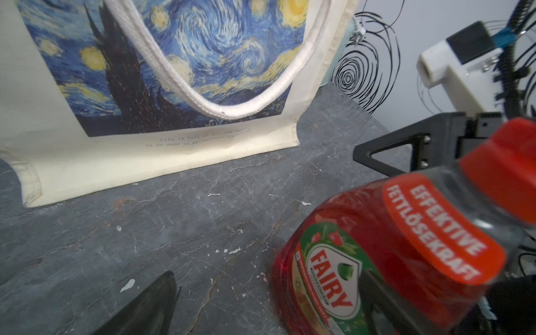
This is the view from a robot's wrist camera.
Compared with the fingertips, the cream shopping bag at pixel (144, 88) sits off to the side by 10.3 centimeters to the left.
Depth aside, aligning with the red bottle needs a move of 6.9 centimeters to the right and 3.2 centimeters up.
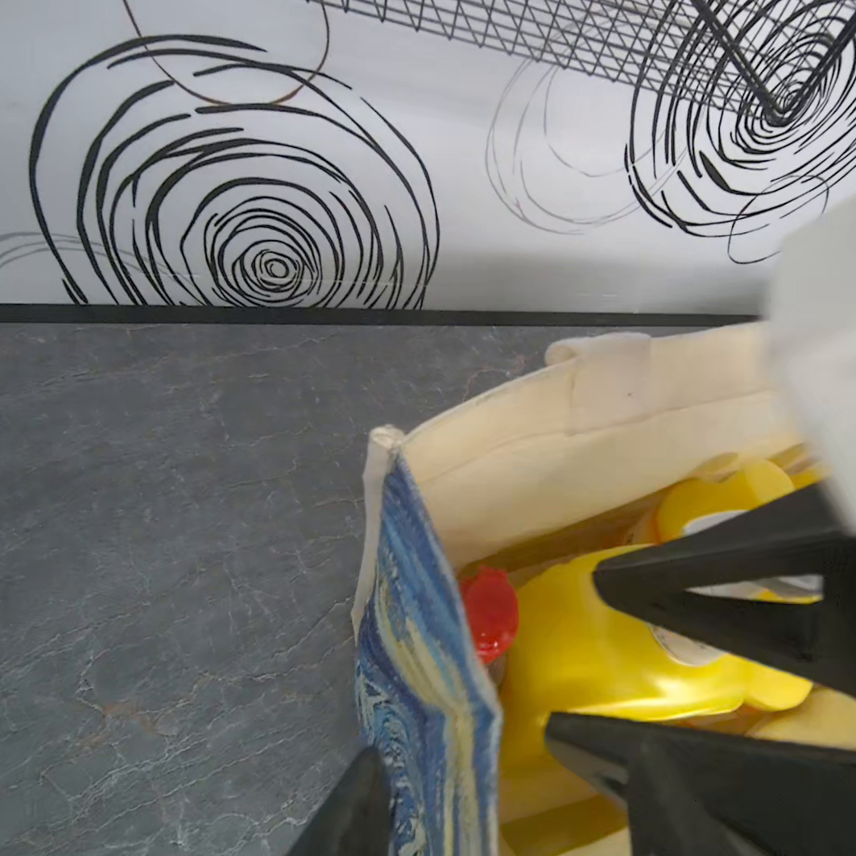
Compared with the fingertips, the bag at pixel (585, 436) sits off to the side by 3.1 centimeters to the right.
